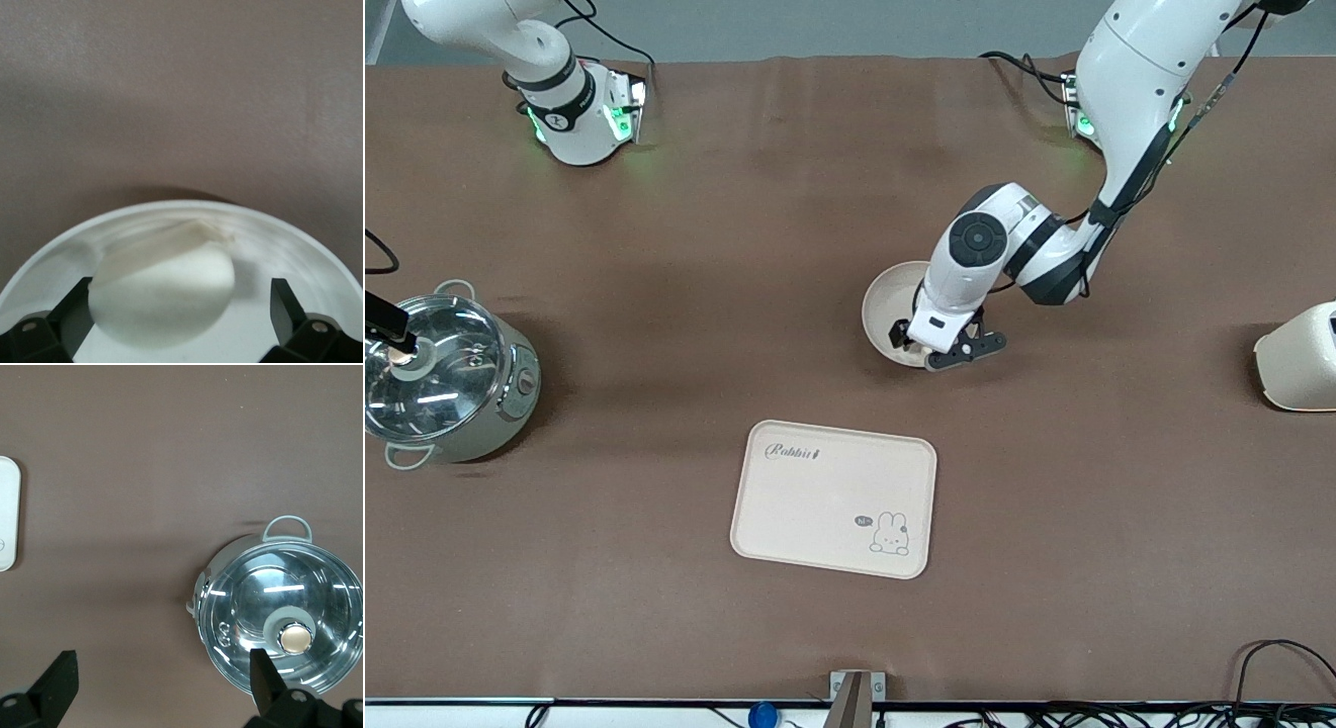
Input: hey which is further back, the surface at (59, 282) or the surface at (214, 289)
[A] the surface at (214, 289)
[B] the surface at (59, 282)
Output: [B]
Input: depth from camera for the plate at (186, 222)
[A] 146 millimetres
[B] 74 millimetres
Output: [A]
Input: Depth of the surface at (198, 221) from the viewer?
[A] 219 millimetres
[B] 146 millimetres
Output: [B]
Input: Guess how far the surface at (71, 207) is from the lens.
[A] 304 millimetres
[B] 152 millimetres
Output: [B]
